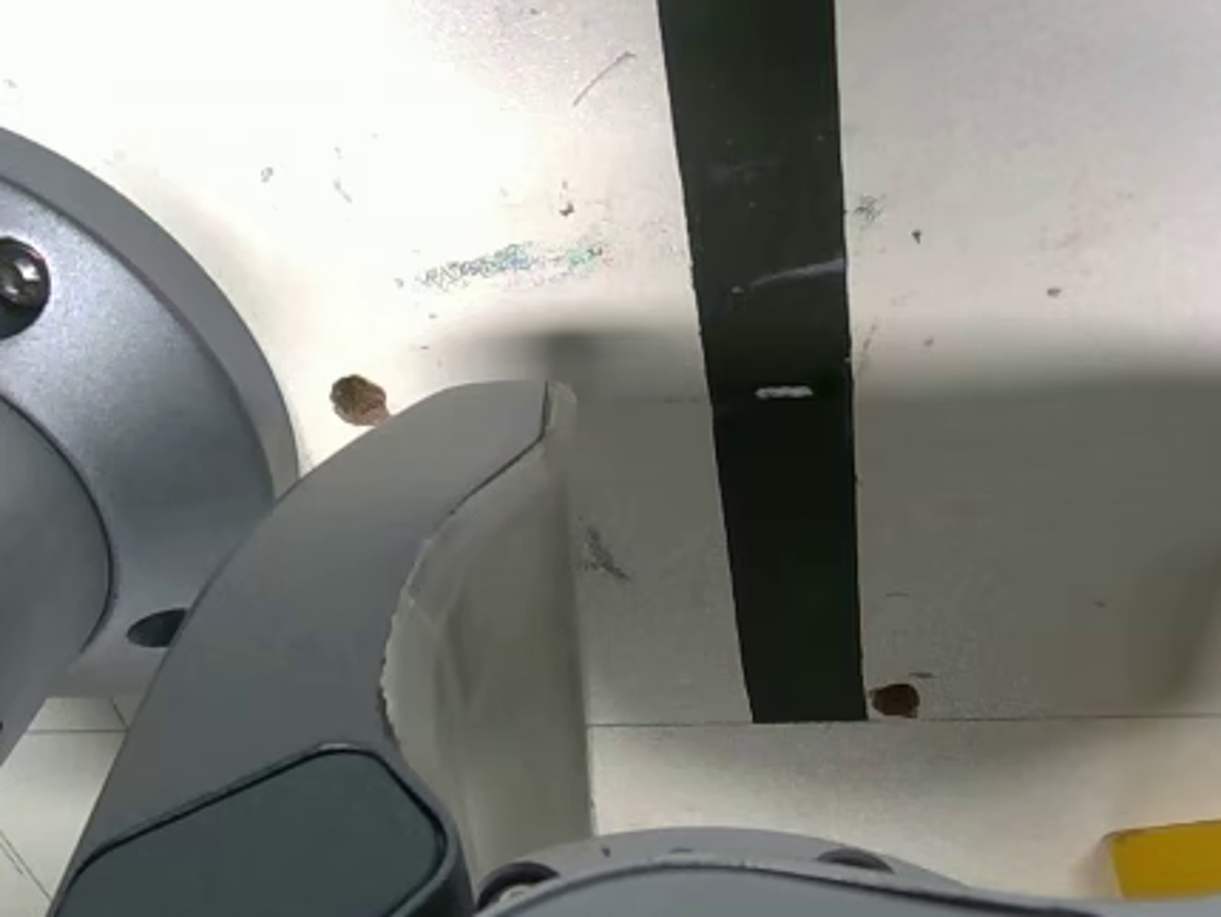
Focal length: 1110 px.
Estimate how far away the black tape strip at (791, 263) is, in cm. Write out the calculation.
Physical span ≈ 2.0 cm
Endpoints: (692, 270), (845, 260)
Span in pixels = sqrt((845 - 692)^2 + (270 - 260)^2) = 153 px
Depth = focal length * physical span / span in pixels = 1110 * 2.0 / 153 = 14.5 cm
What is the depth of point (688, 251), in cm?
14.6
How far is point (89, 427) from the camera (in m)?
0.152
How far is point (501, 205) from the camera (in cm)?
14.6
